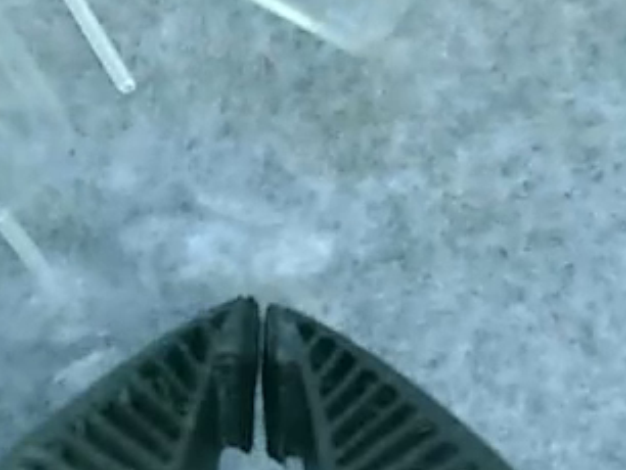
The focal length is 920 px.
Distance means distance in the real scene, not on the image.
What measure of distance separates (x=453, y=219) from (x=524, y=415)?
0.031 meters

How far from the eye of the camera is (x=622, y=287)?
13.9 centimetres

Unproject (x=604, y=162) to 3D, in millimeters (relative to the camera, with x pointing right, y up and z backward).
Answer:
(45, 11, -142)

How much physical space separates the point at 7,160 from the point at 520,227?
0.082m

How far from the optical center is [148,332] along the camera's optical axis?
0.144 m

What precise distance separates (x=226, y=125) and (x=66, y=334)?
41 millimetres

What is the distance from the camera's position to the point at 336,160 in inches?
5.70

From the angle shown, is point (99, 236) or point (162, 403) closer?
point (162, 403)

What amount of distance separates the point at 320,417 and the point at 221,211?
0.158ft

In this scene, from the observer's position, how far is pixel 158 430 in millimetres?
105

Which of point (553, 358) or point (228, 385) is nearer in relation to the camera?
point (228, 385)

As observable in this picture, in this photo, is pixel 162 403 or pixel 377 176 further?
pixel 377 176

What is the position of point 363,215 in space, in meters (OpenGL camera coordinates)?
(0.008, 0.003, -0.143)

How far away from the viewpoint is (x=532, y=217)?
0.464ft

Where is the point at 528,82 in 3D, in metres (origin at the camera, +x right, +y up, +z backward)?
(0.034, 0.024, -0.144)

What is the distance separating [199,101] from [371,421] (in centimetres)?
6.4

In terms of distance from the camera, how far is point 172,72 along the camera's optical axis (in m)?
0.148

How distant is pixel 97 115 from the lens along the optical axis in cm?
14.8

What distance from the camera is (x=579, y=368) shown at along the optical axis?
0.454 feet

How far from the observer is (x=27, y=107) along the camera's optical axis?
149 mm

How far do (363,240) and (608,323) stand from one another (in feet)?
0.127
